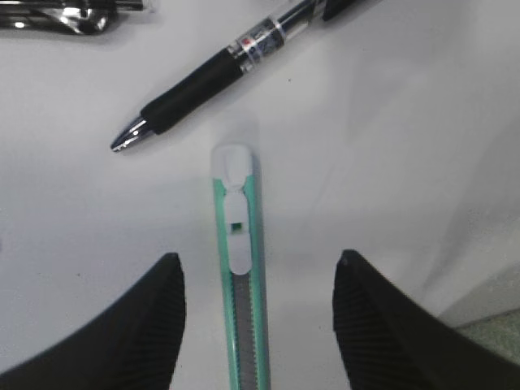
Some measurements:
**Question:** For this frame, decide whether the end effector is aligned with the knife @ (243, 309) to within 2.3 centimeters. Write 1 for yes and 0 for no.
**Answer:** 0

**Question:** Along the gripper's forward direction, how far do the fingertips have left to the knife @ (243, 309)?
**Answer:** about 2.7 centimeters

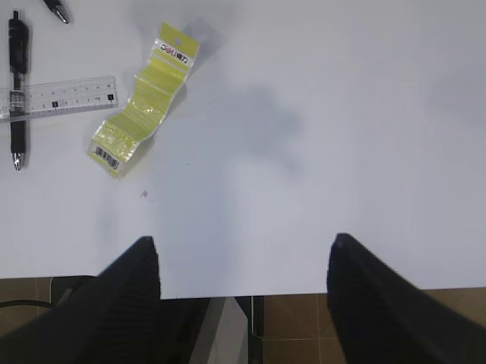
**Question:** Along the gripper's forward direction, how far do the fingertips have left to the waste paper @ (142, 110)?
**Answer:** about 24.0 centimeters

